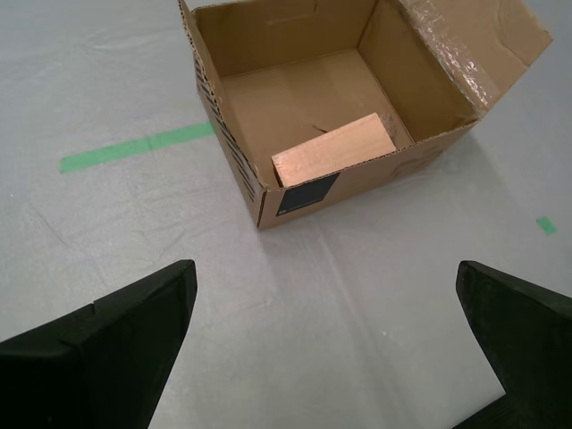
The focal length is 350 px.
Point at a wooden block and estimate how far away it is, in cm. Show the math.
Position in the image: (362, 140)
Opposite edges: (278, 176), (386, 131)
Apparent size = √((386 - 278)² + (176 - 131)²) = 117 px
Actual size ≈ 12.3 cm
Distance = focal length × actual size / apparent size = 350 × 12.3 / 117 = 36.8 cm
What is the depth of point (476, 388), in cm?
35.8
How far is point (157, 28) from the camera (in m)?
0.45
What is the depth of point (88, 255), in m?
0.34
